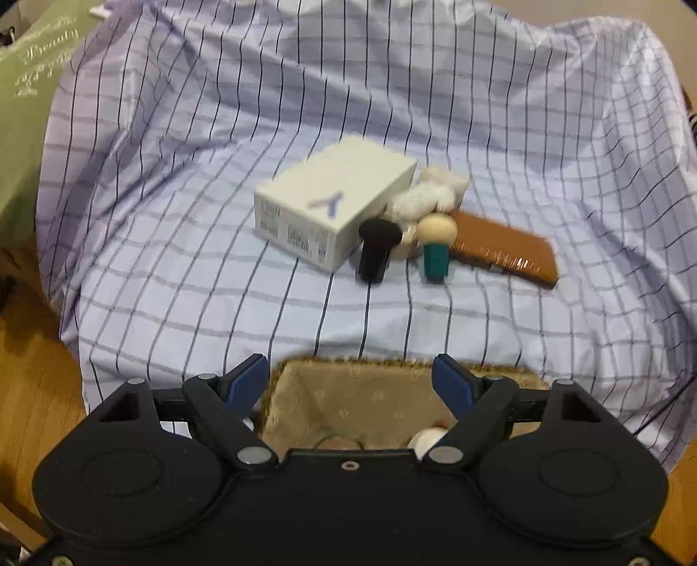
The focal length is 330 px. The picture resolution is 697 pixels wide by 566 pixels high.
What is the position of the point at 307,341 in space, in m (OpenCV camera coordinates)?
(-0.033, 0.043, 0.239)

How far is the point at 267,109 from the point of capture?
1.476 ft

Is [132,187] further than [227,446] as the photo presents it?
Yes

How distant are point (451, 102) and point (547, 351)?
38.9 cm

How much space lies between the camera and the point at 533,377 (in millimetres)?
241

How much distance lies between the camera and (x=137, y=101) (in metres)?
0.291

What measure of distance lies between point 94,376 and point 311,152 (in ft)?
1.305

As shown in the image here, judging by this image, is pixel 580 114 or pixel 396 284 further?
pixel 580 114

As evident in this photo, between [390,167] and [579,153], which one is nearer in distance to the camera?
[390,167]

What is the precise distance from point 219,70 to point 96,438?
1.703 ft

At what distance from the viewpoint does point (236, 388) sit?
0.105 m

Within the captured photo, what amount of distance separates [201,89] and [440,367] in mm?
529

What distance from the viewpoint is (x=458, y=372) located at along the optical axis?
114mm

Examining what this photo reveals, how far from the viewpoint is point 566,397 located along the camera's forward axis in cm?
7.8

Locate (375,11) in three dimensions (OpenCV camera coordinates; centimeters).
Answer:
(3.7, -40.6, 35.7)

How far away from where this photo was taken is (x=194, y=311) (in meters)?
0.256

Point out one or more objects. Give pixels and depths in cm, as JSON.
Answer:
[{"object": "glossy tan leather case", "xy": [505, 250], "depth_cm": 31.4}, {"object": "lilac checked cloth", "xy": [183, 244], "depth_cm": 29.9}, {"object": "teal holder", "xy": [436, 248], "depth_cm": 28.6}]

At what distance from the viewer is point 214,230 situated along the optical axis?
1.044 ft
